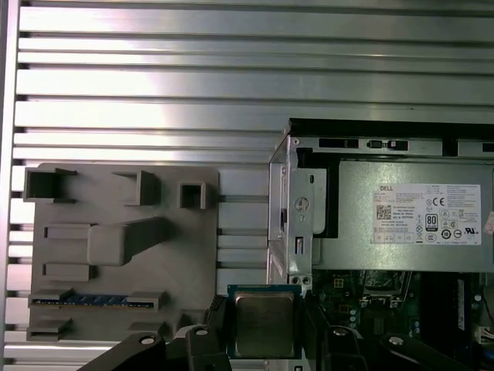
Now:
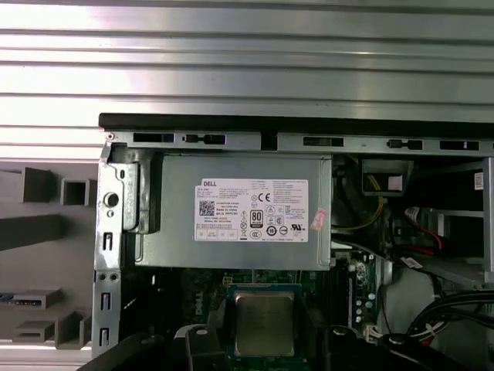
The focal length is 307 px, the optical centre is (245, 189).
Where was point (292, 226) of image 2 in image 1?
[466, 229]
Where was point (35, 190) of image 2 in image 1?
[146, 193]
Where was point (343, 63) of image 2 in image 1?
[440, 68]
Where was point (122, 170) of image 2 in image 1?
[311, 175]
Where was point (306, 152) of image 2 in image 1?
[483, 158]
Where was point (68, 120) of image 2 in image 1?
[169, 123]
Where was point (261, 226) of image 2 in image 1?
[436, 229]
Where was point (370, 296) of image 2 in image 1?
[476, 297]
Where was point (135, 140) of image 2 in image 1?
[320, 145]
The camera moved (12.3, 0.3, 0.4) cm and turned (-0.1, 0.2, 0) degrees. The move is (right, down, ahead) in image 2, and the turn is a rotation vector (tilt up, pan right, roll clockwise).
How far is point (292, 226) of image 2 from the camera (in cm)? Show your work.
Same point in image 1: (466, 229)
Lens distortion: small
Without the rotation = (466, 229) rotated by (0.1, -0.2, 0) degrees = (464, 228)
Parallax in x = 464 − 292 = 172 px
Pixels from centre = 464 − 245 = 219 px
Depth = (focal length × move right − pixels from centre × move ahead) ÷ parallax = (307 × 12.3 − 219 × 0.4) ÷ 172 = (3776.1 − 87.6) ÷ 172 = 3688.5 ÷ 172 = 21.4 cm
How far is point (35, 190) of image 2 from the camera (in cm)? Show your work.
Same point in image 1: (146, 193)
Lens distortion: small
Without the rotation = (146, 193) rotated by (0.1, -0.2, 0) degrees = (145, 192)
Parallax in x = 145 − 35 = 110 px
Pixels from centre = 145 − 245 = -100 px
Depth = (focal length × move right − pixels from centre × move ahead) ÷ parallax = (307 × 12.3 − (-100) × 0.4) ÷ 110 = (3776.1 − (-40)) ÷ 110 = 3816.1 ÷ 110 = 34.7 cm
